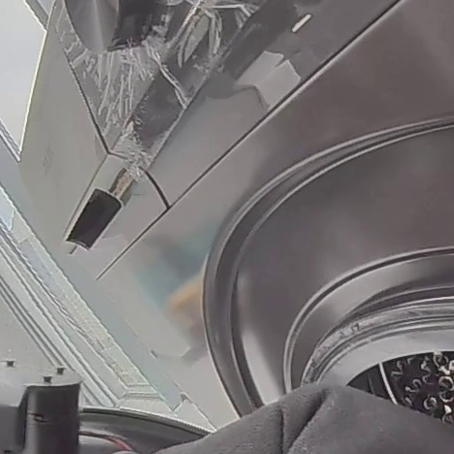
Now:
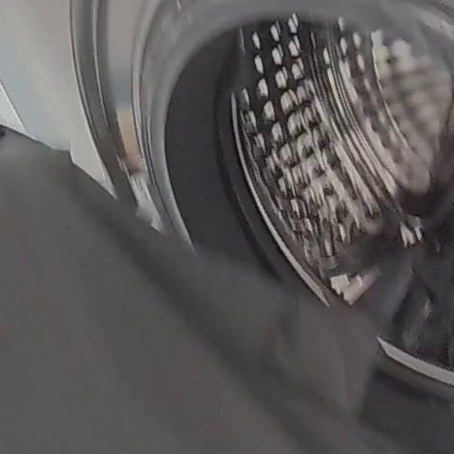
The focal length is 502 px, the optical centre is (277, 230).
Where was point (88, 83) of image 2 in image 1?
[231, 367]
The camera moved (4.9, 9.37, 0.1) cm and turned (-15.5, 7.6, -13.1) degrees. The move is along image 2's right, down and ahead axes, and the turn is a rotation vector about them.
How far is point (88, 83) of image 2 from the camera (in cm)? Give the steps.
Same point in image 1: (231, 367)
Lens distortion: too large to triangulate
Depth: about 34.3 cm
